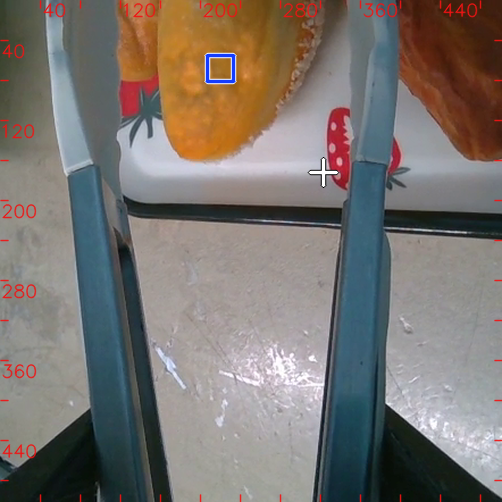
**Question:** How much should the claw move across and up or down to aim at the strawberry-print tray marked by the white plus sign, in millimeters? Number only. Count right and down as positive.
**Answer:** [38, -19]

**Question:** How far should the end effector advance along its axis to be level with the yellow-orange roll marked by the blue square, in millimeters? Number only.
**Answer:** 110

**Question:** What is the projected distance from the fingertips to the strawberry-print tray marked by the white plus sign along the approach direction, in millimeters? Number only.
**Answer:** 130

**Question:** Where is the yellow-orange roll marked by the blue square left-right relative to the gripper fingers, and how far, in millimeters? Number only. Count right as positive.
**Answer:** -7

